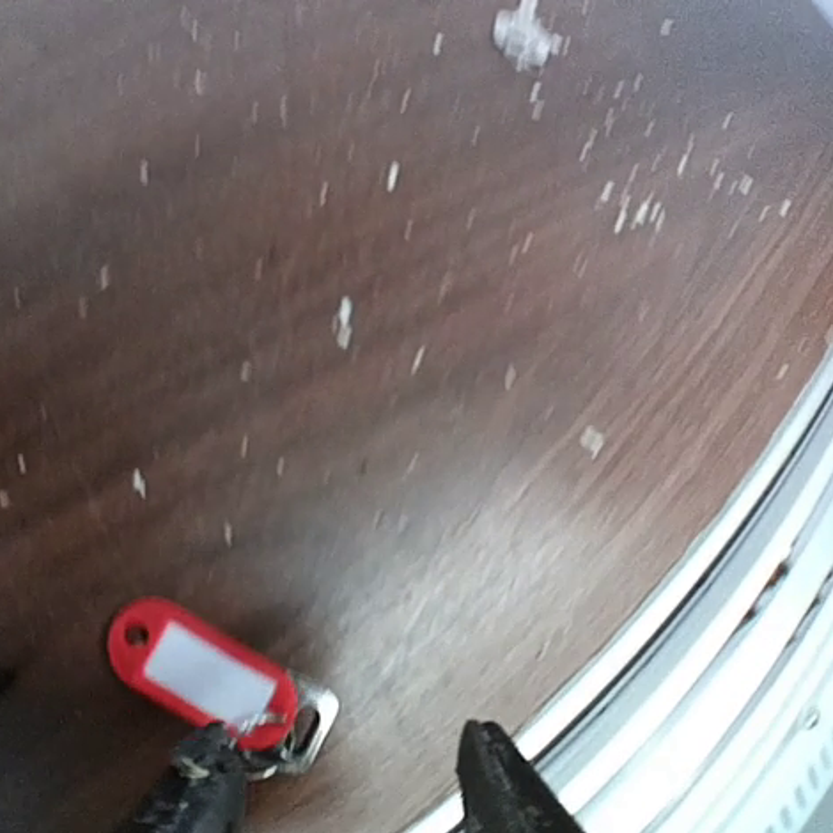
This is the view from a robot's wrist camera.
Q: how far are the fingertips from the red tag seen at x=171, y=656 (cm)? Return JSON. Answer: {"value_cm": 5.7}
